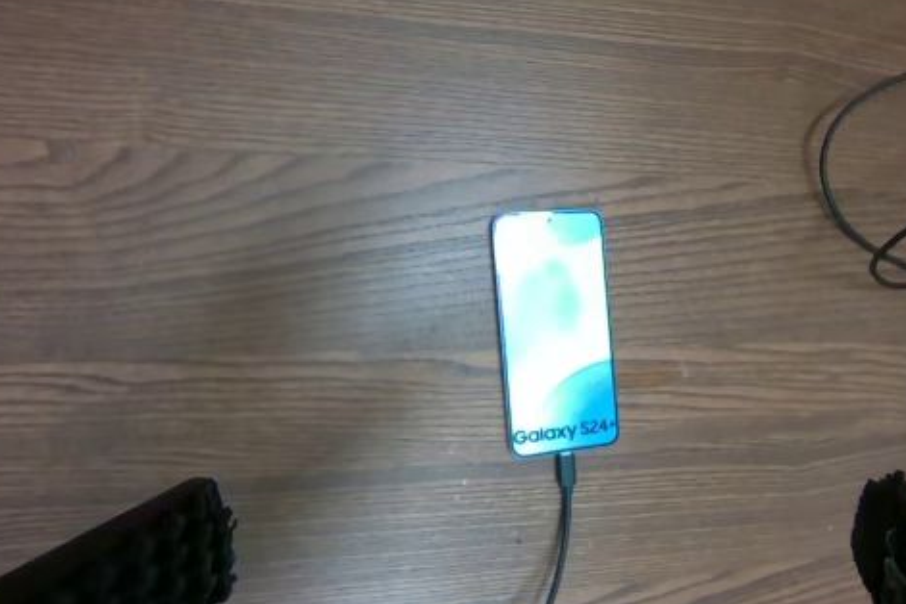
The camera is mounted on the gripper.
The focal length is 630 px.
lateral move to align with the phone (cm): 2 to the right
the phone along-axis offset from the fingertips (cm): 28
